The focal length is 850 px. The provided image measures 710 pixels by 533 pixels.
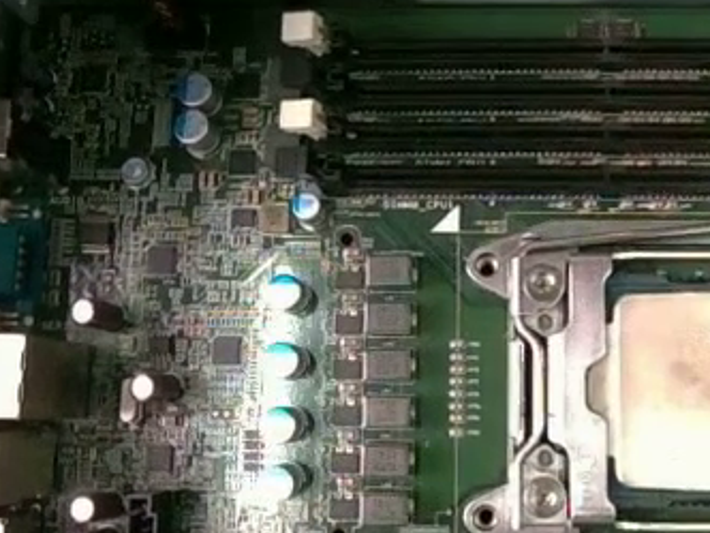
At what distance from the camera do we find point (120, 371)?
0.201m

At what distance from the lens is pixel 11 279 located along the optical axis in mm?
200

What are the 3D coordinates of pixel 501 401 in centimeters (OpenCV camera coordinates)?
(3.3, 3.0, 18.5)

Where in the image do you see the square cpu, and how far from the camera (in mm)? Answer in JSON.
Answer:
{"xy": [704, 401], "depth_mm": 171}

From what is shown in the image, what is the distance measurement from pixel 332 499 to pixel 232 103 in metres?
0.095

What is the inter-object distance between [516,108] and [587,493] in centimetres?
8.8

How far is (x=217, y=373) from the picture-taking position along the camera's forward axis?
0.197m

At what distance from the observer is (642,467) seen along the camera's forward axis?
171mm

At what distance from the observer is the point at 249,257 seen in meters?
0.201

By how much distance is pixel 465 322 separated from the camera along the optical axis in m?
0.190

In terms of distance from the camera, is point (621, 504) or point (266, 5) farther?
point (266, 5)

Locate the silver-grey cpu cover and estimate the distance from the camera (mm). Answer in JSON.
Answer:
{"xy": [550, 405], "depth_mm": 178}

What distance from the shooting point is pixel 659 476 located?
0.170 m

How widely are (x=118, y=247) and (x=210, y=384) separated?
39mm

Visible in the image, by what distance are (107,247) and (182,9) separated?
0.195 feet

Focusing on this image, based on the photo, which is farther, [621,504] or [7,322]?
[7,322]

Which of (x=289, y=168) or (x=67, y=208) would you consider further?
(x=67, y=208)

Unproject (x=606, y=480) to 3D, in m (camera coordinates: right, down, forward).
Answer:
(0.053, 0.045, 0.172)

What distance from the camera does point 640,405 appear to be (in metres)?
0.173
